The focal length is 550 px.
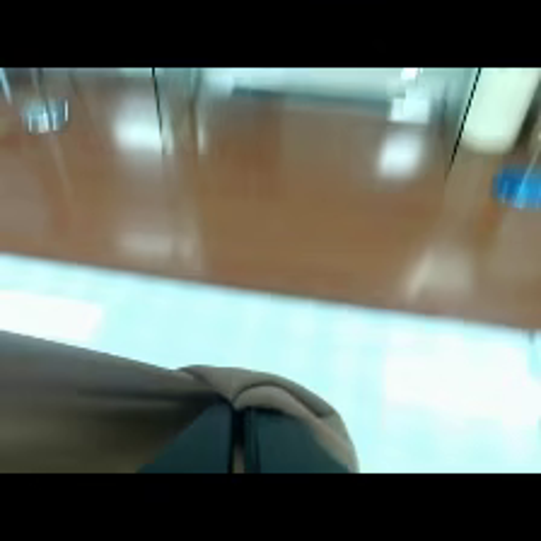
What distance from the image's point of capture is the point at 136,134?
4.132 ft

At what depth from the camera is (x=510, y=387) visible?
0.787 metres

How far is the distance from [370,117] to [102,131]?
622 mm

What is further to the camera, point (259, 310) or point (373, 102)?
point (373, 102)

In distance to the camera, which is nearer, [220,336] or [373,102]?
[220,336]

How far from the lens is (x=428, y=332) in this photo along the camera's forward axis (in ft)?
2.816

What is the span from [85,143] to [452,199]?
2.589 feet

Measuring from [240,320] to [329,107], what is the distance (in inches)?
27.25

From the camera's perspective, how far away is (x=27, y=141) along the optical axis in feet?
4.103

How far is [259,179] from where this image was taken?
44.69 inches

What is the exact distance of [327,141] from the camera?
1.227m

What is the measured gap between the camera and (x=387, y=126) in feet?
4.146

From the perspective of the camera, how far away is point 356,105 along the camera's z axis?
1331 millimetres

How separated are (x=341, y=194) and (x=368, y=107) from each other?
1.157ft

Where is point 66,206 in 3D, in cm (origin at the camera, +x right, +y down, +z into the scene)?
(-33.2, -18.6, 109.3)

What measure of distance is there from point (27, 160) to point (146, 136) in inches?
10.33

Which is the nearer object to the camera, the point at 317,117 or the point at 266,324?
the point at 266,324

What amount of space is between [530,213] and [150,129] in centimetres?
81.4

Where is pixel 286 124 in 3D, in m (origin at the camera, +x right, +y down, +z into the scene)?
(0.118, -0.406, 1.274)

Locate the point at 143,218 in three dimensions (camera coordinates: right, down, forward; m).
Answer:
(-0.175, -0.158, 1.062)

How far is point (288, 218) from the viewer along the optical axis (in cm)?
105.0
